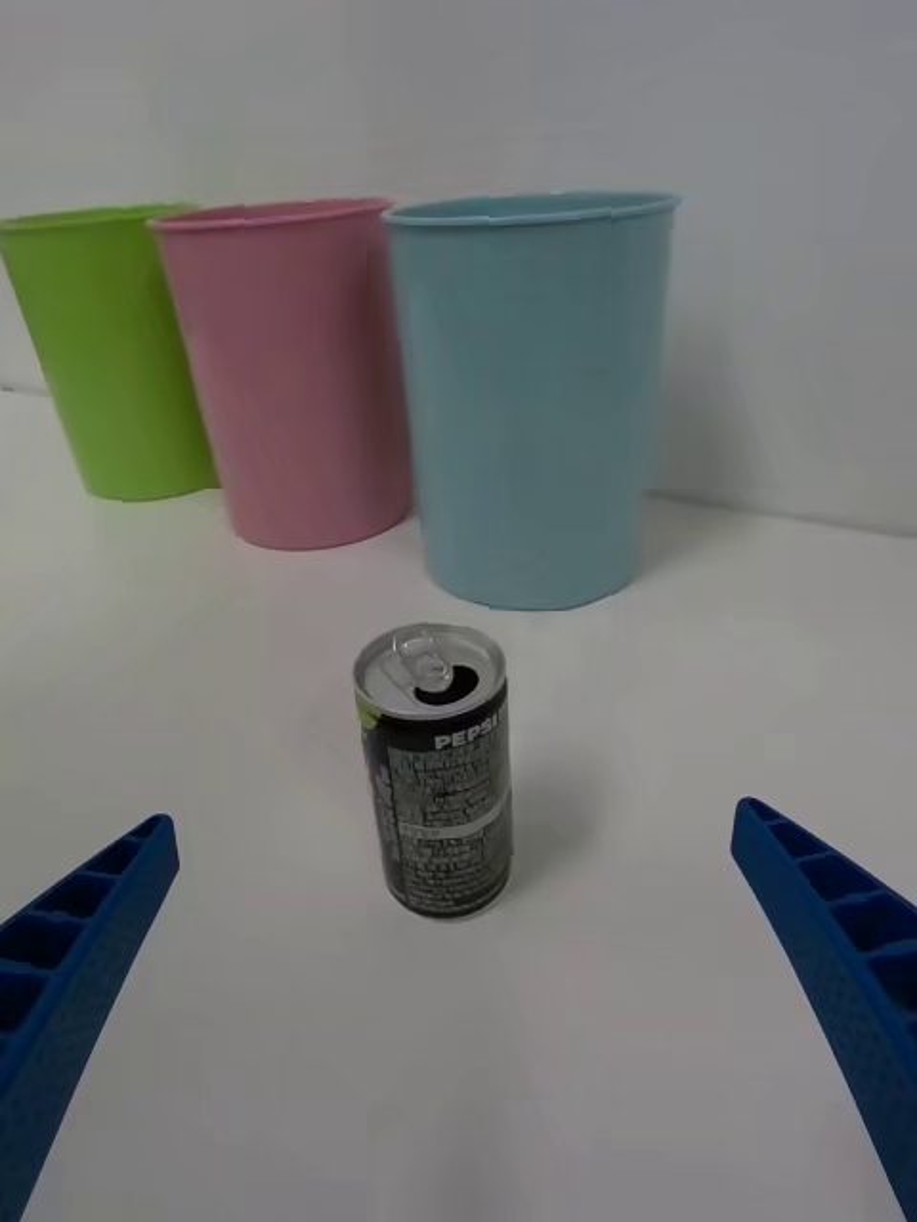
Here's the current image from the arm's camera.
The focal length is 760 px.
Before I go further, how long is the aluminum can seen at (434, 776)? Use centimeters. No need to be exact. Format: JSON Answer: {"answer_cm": 11}
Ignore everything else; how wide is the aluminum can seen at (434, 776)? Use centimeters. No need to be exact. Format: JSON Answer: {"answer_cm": 5}
